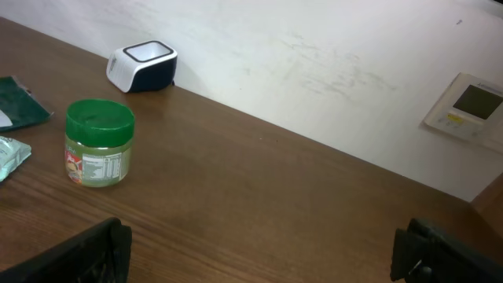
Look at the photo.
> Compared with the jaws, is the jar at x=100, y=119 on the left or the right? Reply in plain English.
Horizontally, the jar at x=100, y=119 is offset from the gripper to the left.
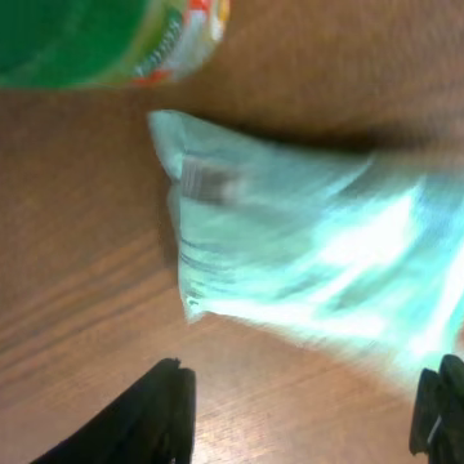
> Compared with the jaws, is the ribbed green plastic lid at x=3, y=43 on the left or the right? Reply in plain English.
Horizontally, the ribbed green plastic lid at x=3, y=43 is offset from the gripper to the left.
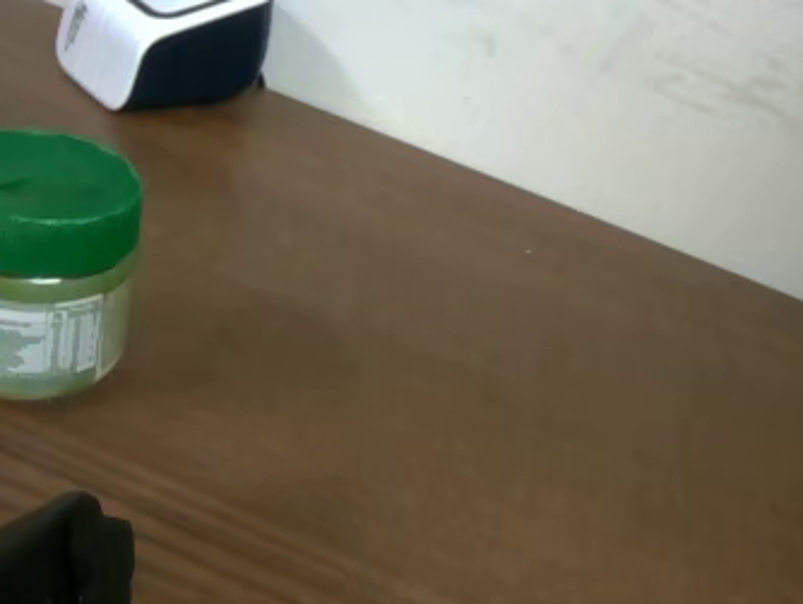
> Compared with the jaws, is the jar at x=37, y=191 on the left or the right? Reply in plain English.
Horizontally, the jar at x=37, y=191 is offset from the gripper to the left.
